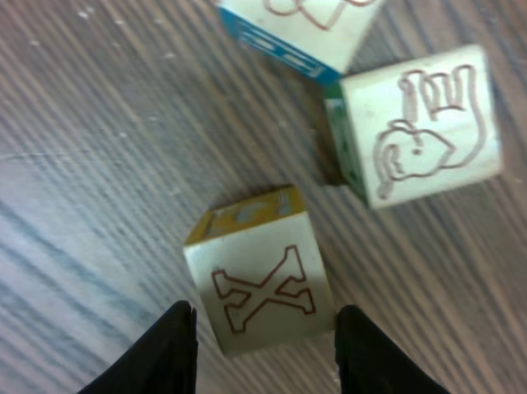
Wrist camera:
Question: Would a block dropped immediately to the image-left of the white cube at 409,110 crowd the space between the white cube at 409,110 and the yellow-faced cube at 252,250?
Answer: Yes

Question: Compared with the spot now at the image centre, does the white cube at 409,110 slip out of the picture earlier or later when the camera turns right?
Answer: Later

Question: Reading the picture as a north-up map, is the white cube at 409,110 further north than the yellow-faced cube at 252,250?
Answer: Yes

